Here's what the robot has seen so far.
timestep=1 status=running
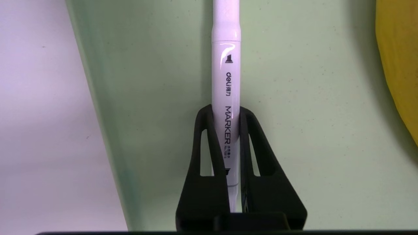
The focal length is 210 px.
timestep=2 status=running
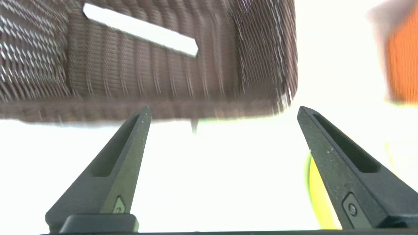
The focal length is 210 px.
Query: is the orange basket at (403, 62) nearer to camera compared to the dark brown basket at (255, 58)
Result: No
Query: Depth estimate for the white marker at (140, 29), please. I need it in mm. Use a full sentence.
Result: The white marker at (140, 29) has a depth from the camera of 295 mm.
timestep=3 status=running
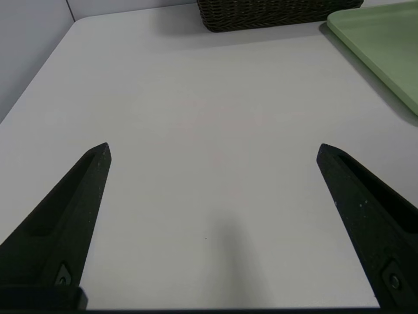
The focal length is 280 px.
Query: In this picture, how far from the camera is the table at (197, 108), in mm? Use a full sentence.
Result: Looking through the camera, the table at (197, 108) is about 300 mm away.
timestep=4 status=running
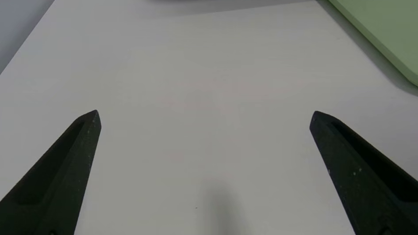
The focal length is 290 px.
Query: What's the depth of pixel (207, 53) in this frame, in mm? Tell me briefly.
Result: Pixel (207, 53) has a depth from the camera of 328 mm.
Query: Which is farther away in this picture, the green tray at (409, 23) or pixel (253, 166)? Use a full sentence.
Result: Of the green tray at (409, 23) and pixel (253, 166), the more distant from the viewpoint is the green tray at (409, 23).
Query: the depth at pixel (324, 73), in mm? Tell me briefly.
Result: Pixel (324, 73) sits 289 mm from the camera.
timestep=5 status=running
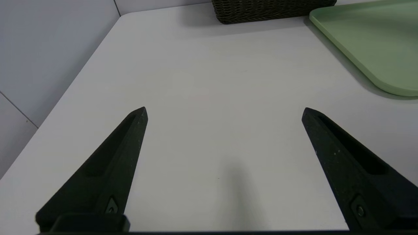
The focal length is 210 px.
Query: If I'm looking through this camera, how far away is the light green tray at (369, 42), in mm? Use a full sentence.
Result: From the viewpoint of this photo, the light green tray at (369, 42) is 321 mm away.
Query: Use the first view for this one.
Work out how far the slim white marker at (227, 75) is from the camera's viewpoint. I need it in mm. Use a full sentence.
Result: In camera coordinates, the slim white marker at (227, 75) has a depth of 143 mm.
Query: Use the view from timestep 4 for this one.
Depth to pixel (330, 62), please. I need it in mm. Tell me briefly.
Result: Pixel (330, 62) sits 303 mm from the camera.
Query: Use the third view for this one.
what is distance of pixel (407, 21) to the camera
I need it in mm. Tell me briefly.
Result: The depth of pixel (407, 21) is 402 mm.
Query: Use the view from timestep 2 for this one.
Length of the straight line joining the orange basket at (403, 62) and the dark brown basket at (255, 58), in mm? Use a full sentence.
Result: The orange basket at (403, 62) and the dark brown basket at (255, 58) are 252 mm apart.
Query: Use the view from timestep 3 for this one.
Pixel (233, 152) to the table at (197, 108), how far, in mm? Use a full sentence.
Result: Measured point to point, pixel (233, 152) and the table at (197, 108) are 77 mm apart.
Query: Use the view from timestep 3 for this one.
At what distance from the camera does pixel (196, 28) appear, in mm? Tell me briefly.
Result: Pixel (196, 28) lies at roughly 455 mm from the camera.
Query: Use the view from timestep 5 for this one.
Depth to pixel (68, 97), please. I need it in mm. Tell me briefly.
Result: Pixel (68, 97) sits 314 mm from the camera.
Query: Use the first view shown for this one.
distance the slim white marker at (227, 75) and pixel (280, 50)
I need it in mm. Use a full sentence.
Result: The Euclidean distance from the slim white marker at (227, 75) to pixel (280, 50) measures 37 mm.
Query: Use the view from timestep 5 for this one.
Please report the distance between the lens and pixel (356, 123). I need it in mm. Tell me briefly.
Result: Measured from the camera, pixel (356, 123) is 218 mm away.
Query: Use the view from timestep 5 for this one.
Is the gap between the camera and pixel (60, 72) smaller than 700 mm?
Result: Yes
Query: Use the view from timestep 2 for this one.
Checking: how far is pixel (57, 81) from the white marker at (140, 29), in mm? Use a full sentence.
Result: From pixel (57, 81) to the white marker at (140, 29) it is 126 mm.
